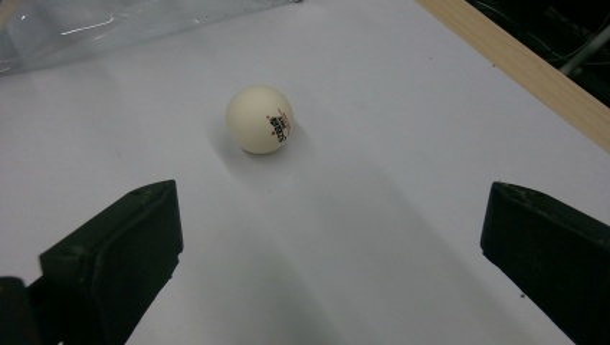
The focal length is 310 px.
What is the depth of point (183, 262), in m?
0.156
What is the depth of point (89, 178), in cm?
17.1
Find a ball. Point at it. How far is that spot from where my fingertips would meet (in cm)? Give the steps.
Where the fingertips would meet: at (328, 196), depth ≈ 11.2 cm
Ball: at (259, 120), depth ≈ 16.8 cm
Forward = object depth - fingertip depth = 16.8 - 11.2 = 5.6 cm
Right of the fingertips ≈ -3.3 cm
Down from the fingertips ≈ -3.7 cm
Distance = sqrt(forward^2 + right^2 + down^2) = sqrt(5.6^2 + (-3.3)^2 + (-3.7)^2) = 7.5 cm
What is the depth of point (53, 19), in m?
0.227
